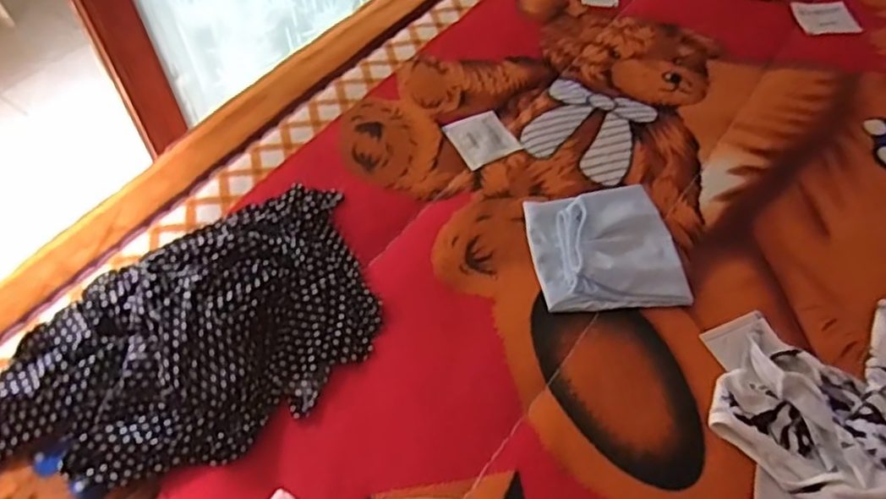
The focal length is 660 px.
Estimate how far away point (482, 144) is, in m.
0.84
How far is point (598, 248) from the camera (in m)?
0.70
